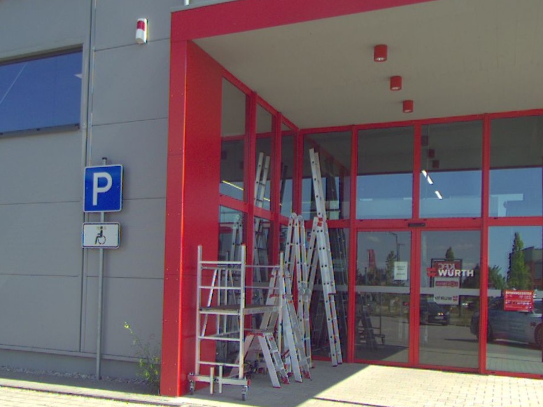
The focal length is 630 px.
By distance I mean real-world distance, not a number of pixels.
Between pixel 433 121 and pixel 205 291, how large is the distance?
17.5ft

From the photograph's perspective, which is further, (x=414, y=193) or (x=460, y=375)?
(x=414, y=193)

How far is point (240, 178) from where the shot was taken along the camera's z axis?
369 inches

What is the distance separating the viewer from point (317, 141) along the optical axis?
43.0ft

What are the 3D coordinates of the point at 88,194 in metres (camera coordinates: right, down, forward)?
(-2.46, -0.12, 8.25)

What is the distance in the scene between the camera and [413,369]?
9882 millimetres

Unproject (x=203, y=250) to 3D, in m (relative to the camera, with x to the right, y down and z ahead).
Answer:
(-0.86, 0.57, 7.87)

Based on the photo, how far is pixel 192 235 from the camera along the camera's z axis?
7524 mm

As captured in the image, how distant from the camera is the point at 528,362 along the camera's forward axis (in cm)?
1155

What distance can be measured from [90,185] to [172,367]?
275cm

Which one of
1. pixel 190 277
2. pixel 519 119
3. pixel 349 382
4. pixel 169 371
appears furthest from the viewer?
pixel 519 119

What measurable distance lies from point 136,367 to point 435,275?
5.52 m

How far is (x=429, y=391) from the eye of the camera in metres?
8.04

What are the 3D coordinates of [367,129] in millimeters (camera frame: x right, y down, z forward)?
(1700, -1275, 11992)

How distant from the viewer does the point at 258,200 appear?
1143 centimetres

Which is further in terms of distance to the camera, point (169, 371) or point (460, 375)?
point (460, 375)

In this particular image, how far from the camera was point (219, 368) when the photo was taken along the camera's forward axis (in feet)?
27.6

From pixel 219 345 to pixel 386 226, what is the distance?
3727mm

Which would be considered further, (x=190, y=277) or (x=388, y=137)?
(x=388, y=137)

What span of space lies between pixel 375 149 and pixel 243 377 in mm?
6855

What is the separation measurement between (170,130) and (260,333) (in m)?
2.98

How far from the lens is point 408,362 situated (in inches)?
423

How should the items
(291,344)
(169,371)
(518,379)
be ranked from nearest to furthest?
(169,371) → (291,344) → (518,379)
